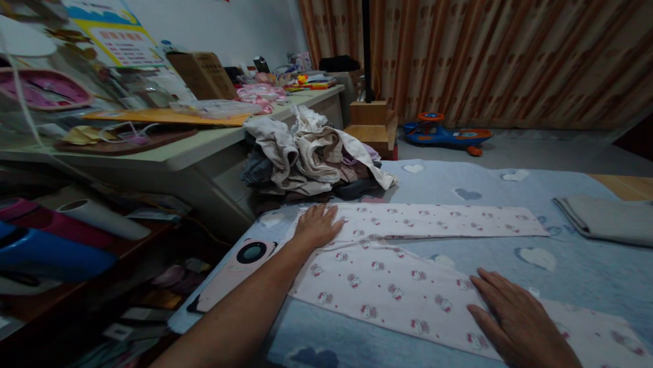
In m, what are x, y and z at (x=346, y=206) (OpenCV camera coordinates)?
(0.058, 0.085, 0.512)

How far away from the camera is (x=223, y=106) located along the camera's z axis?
1.811 feet

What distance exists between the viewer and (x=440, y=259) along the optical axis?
334 mm

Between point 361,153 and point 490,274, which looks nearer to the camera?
point 490,274

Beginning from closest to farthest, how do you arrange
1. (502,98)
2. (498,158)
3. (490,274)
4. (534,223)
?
(490,274) → (534,223) → (502,98) → (498,158)

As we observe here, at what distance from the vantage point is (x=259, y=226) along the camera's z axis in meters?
0.512

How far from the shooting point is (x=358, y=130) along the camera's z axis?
897 mm

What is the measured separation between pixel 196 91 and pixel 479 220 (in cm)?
95.8

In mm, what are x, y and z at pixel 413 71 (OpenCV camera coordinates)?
(750, -1299, 1441)

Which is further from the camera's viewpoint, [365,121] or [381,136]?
[365,121]

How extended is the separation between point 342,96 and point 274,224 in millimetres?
1212

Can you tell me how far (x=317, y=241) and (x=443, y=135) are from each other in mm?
1865

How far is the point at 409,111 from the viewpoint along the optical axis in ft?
5.695

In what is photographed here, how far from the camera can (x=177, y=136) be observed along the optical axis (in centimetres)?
46.4

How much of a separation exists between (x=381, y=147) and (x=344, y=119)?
2.334 ft

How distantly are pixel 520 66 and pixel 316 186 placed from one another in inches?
80.37

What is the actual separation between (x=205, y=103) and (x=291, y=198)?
1.341 feet

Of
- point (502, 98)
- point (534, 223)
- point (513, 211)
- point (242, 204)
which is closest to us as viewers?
point (534, 223)

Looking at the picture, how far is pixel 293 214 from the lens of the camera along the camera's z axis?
1.726 feet

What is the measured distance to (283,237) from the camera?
18.09 inches

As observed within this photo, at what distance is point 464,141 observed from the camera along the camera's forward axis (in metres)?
1.472

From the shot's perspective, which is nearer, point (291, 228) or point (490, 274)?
point (490, 274)

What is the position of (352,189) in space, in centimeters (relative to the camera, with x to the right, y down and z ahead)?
(7.5, 1.9, 49.7)
